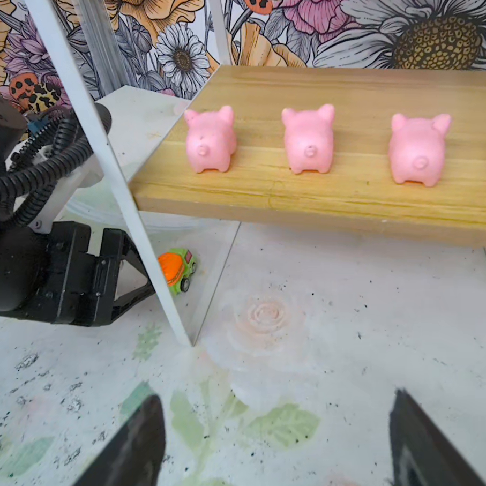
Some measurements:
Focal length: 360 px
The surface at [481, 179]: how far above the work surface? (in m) Roughly 0.16 m
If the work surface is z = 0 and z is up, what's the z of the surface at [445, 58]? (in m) Roughly 0.12 m
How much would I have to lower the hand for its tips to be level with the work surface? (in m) Roughly 0.20 m
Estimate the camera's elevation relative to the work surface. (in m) Roughly 0.30 m
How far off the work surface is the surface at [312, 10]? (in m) Roughly 0.16 m
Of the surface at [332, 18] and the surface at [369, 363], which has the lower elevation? The surface at [369, 363]
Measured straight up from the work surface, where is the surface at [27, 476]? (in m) Roughly 0.00 m
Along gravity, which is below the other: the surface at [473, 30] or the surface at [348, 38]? The surface at [348, 38]
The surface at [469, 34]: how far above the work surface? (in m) Roughly 0.15 m
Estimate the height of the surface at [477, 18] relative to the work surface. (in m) Roughly 0.16 m
